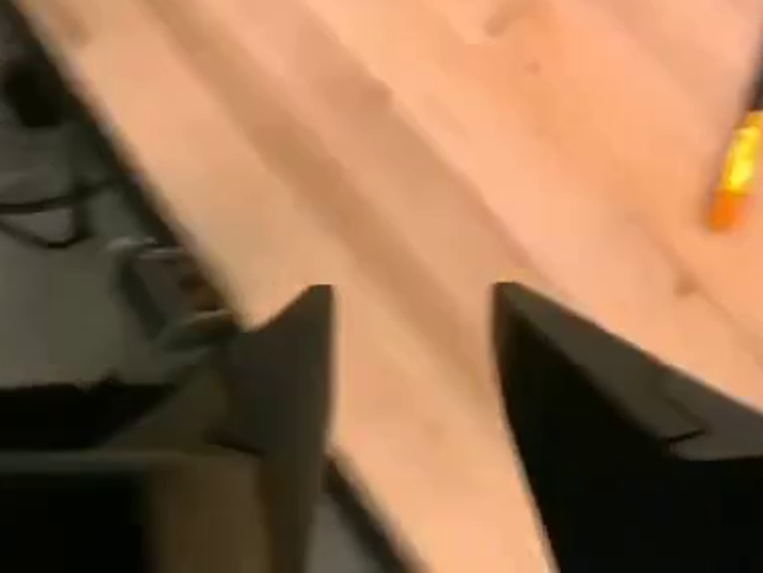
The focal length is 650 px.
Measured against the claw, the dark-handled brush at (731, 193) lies right.
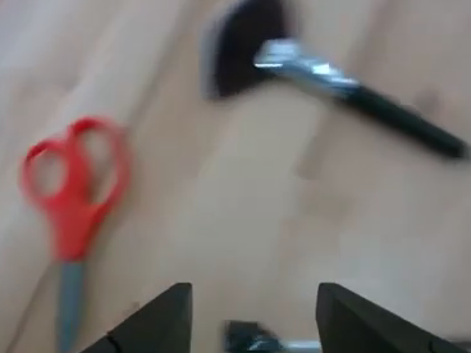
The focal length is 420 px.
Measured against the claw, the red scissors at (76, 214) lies left.
